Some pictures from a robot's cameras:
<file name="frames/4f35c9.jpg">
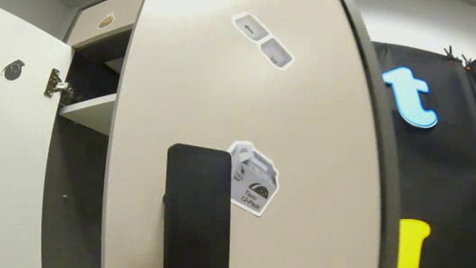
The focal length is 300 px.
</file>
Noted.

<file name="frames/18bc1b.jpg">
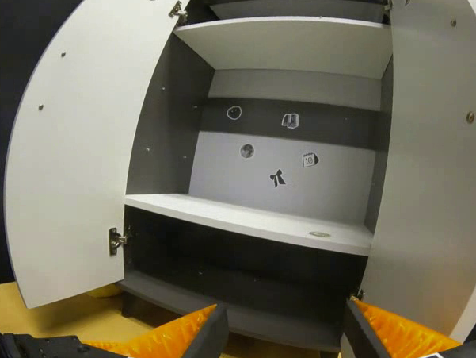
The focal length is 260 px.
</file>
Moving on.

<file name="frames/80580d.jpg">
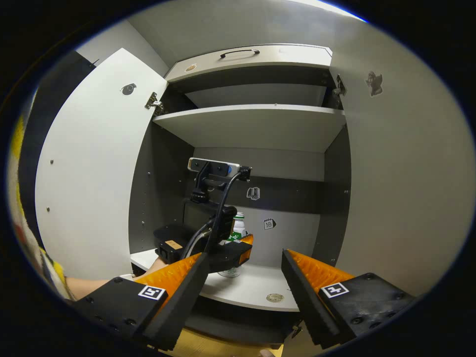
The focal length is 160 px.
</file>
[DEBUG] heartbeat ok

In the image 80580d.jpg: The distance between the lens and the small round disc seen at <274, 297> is 9.7 inches.
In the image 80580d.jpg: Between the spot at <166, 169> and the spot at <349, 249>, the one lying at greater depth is the spot at <166, 169>.
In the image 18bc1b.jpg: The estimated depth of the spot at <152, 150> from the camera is 21.6 inches.
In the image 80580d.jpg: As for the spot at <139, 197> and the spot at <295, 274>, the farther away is the spot at <139, 197>.
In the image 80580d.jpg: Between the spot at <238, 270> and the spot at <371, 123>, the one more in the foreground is the spot at <371, 123>.
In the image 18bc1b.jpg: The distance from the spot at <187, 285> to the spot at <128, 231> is 8.3 inches.
